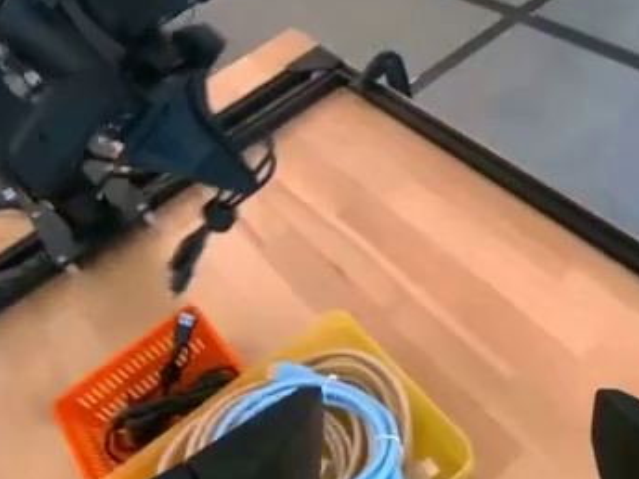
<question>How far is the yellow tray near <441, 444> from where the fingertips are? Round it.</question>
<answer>From the fingertips, the distance to the yellow tray near <441, 444> comes to 37 centimeters.</answer>
